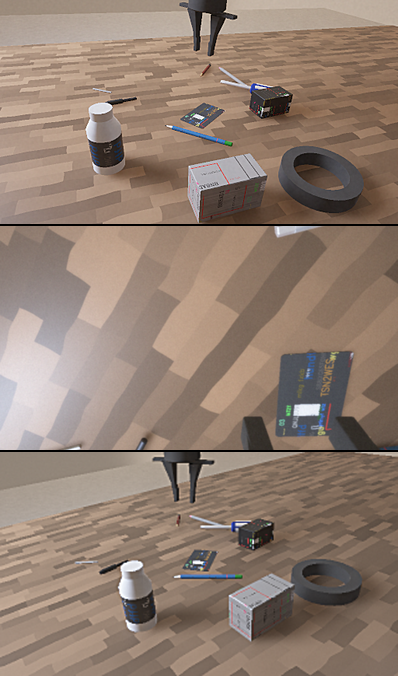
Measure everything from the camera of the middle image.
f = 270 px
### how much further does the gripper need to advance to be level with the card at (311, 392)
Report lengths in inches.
3.8 inches

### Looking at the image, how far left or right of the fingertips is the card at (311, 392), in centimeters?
5.9 centimeters right

